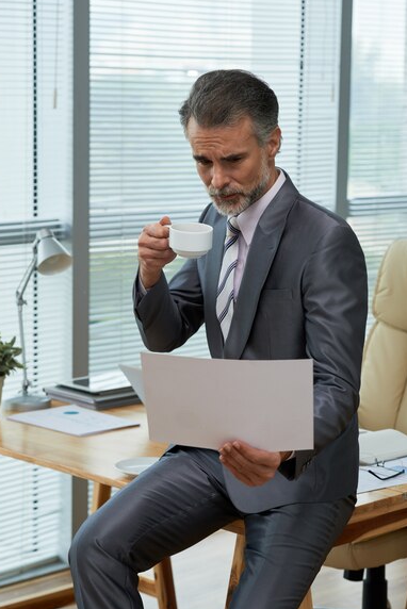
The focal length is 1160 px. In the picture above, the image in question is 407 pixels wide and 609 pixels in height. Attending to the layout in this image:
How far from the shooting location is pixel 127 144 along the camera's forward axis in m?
3.77

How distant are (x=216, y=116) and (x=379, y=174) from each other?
2457mm

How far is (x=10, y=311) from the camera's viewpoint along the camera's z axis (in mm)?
3573

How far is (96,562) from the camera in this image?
219 centimetres

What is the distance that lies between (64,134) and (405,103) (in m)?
1.64

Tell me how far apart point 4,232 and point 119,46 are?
0.71 meters

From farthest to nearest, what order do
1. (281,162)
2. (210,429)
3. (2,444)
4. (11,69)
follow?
1. (281,162)
2. (11,69)
3. (2,444)
4. (210,429)

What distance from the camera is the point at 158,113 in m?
3.83

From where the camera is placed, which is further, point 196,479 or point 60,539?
point 60,539

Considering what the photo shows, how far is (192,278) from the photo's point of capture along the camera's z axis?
254 centimetres

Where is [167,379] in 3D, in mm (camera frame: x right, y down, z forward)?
(-62, 131, 2024)

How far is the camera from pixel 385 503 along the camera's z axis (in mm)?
2311

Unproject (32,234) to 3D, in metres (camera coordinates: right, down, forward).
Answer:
(-0.53, -0.22, 3.58)

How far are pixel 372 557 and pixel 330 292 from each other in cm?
82

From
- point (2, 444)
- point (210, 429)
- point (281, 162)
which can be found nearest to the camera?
point (210, 429)

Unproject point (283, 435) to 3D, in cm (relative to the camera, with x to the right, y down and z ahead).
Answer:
(14, 23, 199)

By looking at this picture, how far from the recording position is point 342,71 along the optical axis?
4318 mm

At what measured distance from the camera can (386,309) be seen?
326cm

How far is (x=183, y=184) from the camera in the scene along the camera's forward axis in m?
3.97

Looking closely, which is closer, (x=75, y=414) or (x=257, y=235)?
(x=257, y=235)

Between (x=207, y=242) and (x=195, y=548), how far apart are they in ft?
6.46

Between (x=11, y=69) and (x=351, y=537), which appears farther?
(x=11, y=69)

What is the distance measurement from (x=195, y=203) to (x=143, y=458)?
163 cm
